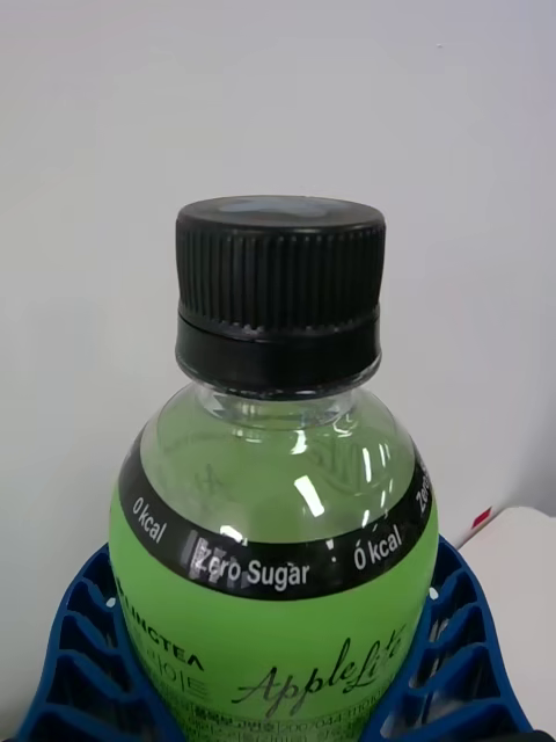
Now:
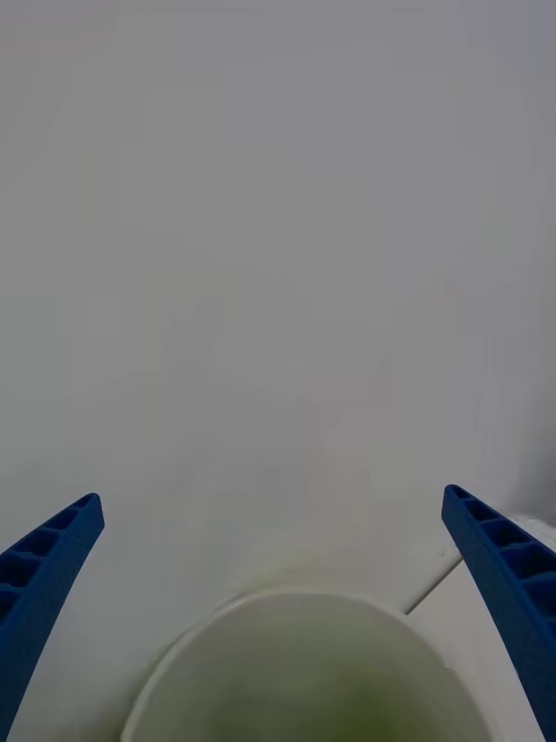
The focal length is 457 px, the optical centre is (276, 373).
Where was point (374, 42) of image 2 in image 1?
[379, 4]
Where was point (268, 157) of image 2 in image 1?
[267, 117]
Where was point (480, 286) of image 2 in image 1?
[488, 265]
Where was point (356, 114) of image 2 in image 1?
[359, 78]
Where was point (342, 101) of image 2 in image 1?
[344, 64]
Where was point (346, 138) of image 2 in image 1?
[349, 103]
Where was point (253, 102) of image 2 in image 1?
[252, 60]
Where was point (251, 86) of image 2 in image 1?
[251, 44]
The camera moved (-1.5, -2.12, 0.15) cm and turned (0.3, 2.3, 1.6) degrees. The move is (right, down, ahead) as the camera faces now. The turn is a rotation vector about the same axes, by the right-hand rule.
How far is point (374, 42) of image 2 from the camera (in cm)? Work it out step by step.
Same point in image 1: (379, 4)
Lens distortion: small
With the camera's turn undone = (379, 4) rotated by (-0.3, -2.3, -1.6) degrees = (349, 8)
Parallax in y = 8 - 42 = -34 px
Pixels from centre = 8 - 373 = -365 px
Depth = (focal length * move down - pixels from centre * move ahead) / parallax = (457 * (-2.12) - (-365) * 0.15) / (-34) = (-968.84 - (-54.75)) / (-34) = -914.09 / (-34) = 26.9 cm
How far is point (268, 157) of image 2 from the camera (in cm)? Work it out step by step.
Same point in image 1: (267, 117)
Lens distortion: small
With the camera's turn undone = (267, 117) rotated by (-0.3, -2.3, -1.6) degrees = (242, 120)
Parallax in y = 120 - 157 = -37 px
Pixels from centre = 120 - 373 = -253 px
Depth = (focal length * move down - pixels from centre * move ahead) / parallax = (457 * (-2.12) - (-253) * 0.15) / (-37) = (-968.84 - (-37.95)) / (-37) = -930.89 / (-37) = 25.2 cm
